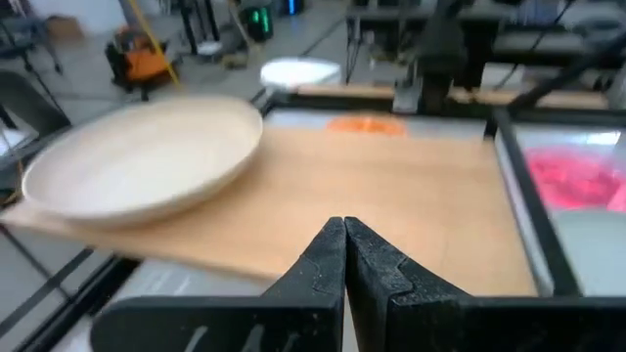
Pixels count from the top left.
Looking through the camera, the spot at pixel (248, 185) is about 280 millimeters away.
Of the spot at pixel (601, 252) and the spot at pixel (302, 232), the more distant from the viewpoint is the spot at pixel (601, 252).
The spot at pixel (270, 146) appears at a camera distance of 334 millimeters.
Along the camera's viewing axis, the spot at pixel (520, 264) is 192 millimeters out.
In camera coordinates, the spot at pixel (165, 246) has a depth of 226 millimeters.
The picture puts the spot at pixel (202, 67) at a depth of 3997 millimeters.
